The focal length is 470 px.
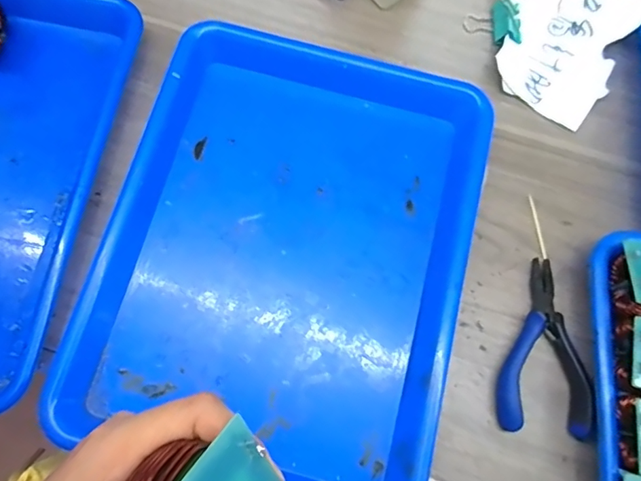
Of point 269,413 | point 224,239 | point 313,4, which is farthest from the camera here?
point 313,4

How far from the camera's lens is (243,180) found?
1.234 ft

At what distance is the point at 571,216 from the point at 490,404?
0.17m

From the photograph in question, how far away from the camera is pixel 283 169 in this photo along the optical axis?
15.01 inches

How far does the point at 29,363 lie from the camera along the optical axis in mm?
287

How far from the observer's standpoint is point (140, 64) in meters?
0.40

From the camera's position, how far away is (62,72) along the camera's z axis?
0.38 metres

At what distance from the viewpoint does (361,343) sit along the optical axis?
0.34 meters

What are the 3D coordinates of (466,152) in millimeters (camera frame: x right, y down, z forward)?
(110, -65, 380)

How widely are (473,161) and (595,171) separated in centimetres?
11.0

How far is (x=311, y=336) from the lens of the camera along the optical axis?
1.109 ft

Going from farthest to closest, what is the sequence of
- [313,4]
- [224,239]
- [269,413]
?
[313,4] → [224,239] → [269,413]

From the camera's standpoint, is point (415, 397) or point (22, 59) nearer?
point (415, 397)

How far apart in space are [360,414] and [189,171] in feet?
0.74

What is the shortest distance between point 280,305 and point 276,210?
0.08m

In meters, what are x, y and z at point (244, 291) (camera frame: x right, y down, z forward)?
(-0.057, 0.039, 0.344)

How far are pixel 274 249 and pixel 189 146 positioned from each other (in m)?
0.11

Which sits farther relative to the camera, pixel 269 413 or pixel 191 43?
pixel 191 43

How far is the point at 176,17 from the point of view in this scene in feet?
1.41

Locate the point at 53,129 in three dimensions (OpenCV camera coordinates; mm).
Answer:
(-213, -87, 366)

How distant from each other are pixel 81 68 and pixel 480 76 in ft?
1.11

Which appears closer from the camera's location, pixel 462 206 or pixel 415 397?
pixel 415 397

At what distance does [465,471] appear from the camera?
32.2 cm
